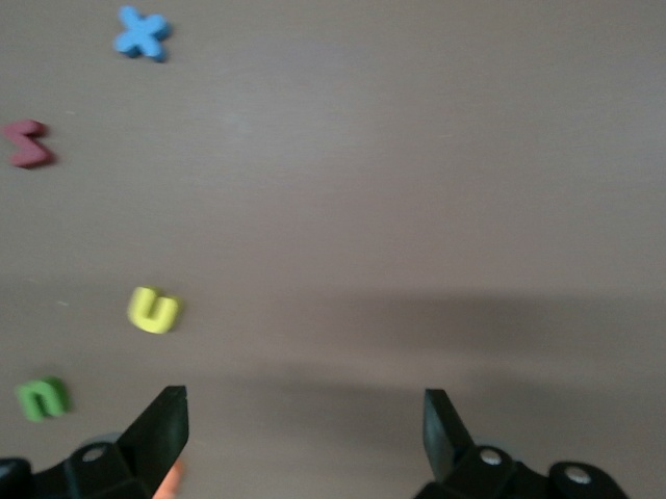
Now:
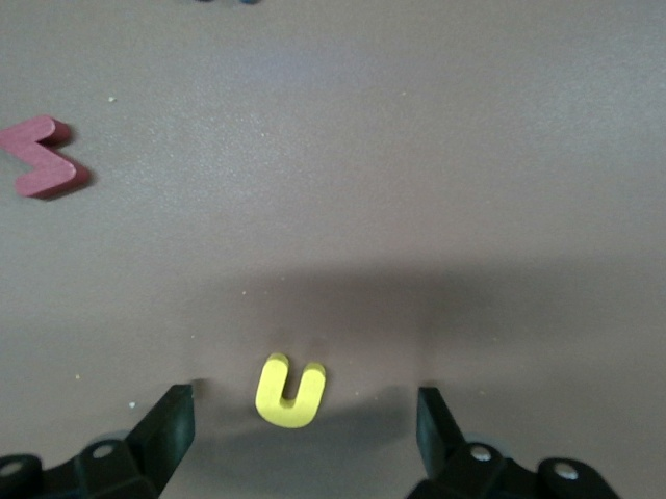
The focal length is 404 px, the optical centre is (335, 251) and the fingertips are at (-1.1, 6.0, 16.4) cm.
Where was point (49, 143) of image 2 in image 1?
[30, 135]
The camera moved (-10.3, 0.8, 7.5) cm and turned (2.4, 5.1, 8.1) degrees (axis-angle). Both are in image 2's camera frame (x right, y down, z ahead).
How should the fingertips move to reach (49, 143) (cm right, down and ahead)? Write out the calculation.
Match in image 1: (30, 135)
Lens distortion: small
With the camera's turn undone = (30, 135) rotated by (-2.4, -5.1, -8.1) degrees = (-41, 194)
Disparity in x = -41 - 49 = -90 px
Pixels from centre = -41 - 335 = -376 px
Depth = (focal length · move right - pixels from centre · move ahead) / disparity = (404 · (-10.3) - (-376) · 7.5) / (-90) = (-4161.2 - (-2820)) / (-90) = -1341.2 / (-90) = 14.9 cm
Right of the camera ≈ -10.7 cm
Down from the camera ≈ -4.0 cm
From the fingertips = (right, down, depth) - fingertips = (-10.7, -4.0, 14.9) - (-1.1, 6.0, 16.4) = (-9.6, -10.0, -1.5) cm
Is that point where the fingertips would close? no
